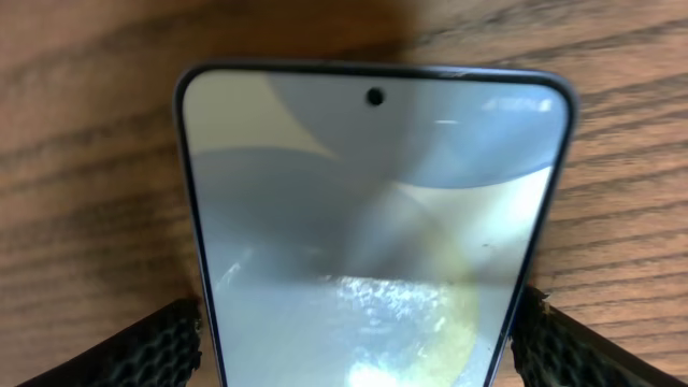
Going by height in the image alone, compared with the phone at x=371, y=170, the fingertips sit lower.
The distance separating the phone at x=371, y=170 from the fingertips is 4.5 centimetres.
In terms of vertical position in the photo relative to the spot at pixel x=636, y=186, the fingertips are further down.
